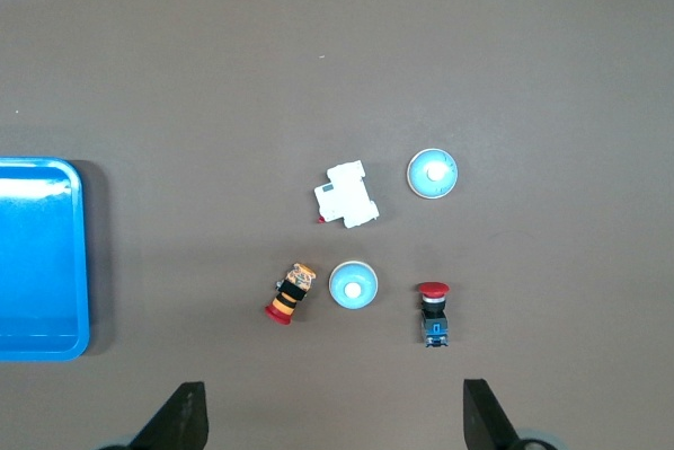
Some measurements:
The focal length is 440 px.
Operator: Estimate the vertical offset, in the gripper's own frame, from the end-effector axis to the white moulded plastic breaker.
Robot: 5.3 cm up
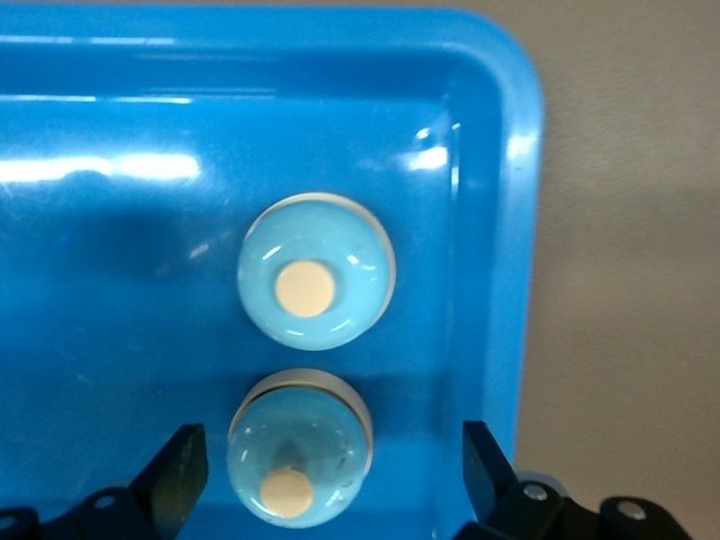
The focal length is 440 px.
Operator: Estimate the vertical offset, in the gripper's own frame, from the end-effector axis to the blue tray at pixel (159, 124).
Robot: 11.9 cm up
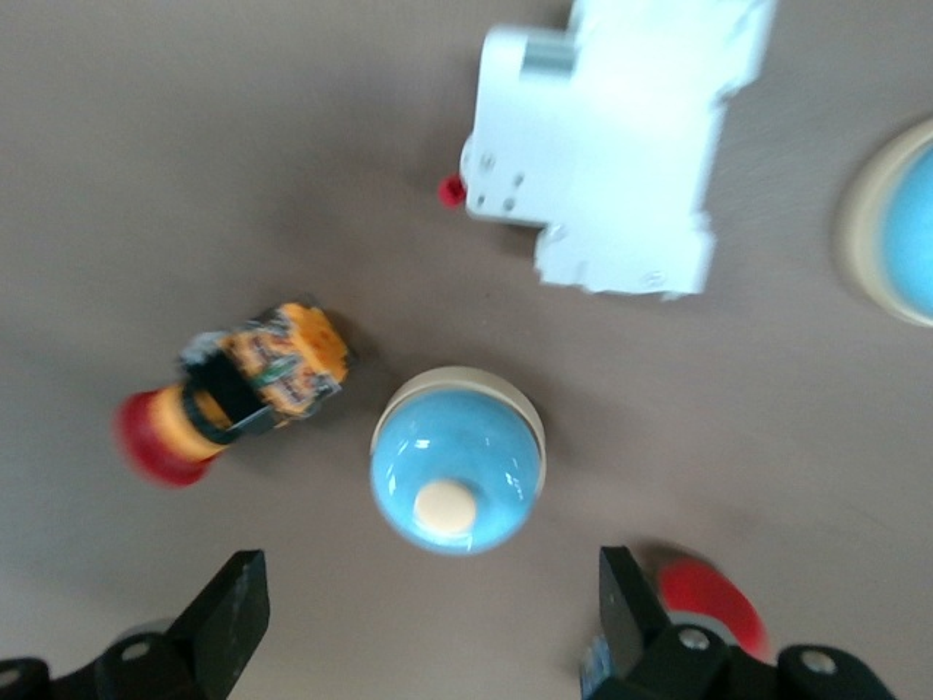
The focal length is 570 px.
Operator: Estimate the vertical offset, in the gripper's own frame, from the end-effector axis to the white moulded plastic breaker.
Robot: 11.4 cm up
